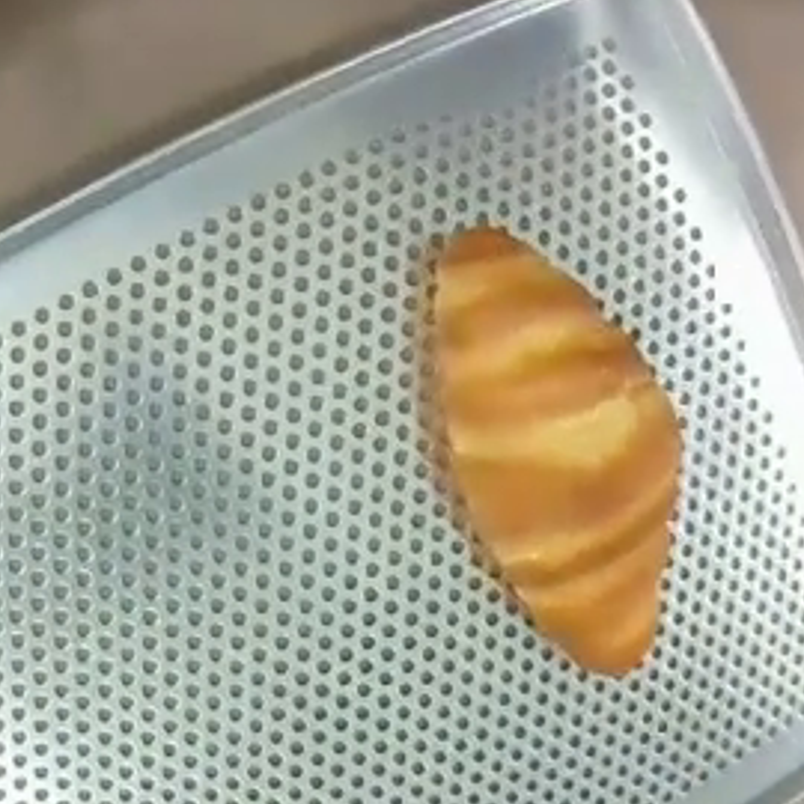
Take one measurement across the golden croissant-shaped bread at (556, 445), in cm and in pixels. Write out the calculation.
Real size ≈ 6.6 cm
Edges: (462, 493), (662, 393)
Size in the image = √((662 − 462)² + (493 − 393)²) = 224 px
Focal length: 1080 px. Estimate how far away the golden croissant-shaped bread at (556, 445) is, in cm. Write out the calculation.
Depth = focal length × real size / size in the image = 1080 × 6.6 / 224 = 31.8 cm
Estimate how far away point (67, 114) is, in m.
0.300
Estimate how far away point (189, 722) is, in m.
0.344
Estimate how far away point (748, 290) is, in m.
0.338
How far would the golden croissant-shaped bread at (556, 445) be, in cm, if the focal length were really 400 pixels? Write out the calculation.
Depth = focal length × real size / size in the image = 400 × 6.6 / 224 = 11.8 cm
